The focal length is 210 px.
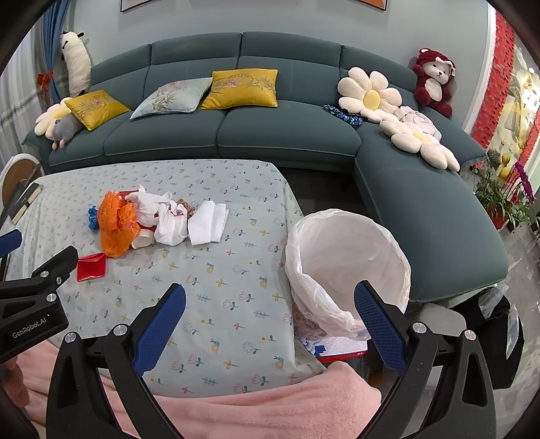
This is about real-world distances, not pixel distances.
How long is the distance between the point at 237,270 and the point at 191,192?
0.241 meters

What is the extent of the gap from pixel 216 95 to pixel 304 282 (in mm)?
1099

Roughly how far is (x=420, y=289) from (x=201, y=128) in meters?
1.071

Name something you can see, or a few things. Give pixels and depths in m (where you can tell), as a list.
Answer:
- flat red envelope [91, 267]
- white bag [348, 263]: 0.510 m
- crumpled orange plastic bag [116, 223]: 0.321 m

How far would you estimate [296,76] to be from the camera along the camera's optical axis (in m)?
1.123

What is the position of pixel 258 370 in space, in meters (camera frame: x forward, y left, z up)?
(0.249, 0.019, -0.205)

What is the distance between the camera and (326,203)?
115.0 centimetres

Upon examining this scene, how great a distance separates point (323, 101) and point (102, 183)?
1.314 m

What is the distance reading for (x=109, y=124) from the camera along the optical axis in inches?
36.24

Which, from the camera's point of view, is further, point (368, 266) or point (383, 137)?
point (383, 137)

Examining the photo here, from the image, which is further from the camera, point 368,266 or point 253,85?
point 253,85

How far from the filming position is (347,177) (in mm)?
1273

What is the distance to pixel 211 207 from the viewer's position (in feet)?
1.365

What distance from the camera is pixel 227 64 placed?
3.580 ft

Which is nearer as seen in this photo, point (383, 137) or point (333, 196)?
point (383, 137)

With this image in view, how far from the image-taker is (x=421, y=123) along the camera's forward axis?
1.038 meters

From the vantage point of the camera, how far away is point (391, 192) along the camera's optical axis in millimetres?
661

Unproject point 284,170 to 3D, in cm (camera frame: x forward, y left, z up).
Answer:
(129.0, -8.0, 35.8)
